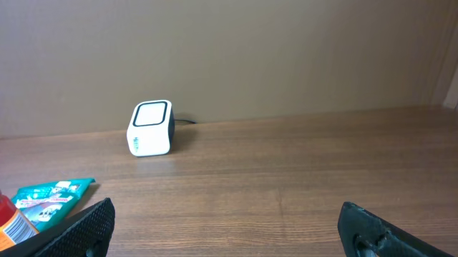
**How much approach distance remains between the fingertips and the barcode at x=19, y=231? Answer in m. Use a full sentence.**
Moving straight along its axis, the tool tip reaches the level of the barcode at x=19, y=231 after 0.079 m.

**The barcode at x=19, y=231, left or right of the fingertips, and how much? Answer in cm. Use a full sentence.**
The lateral move that lines the hand up with the barcode at x=19, y=231 is 19.0 cm to the left.

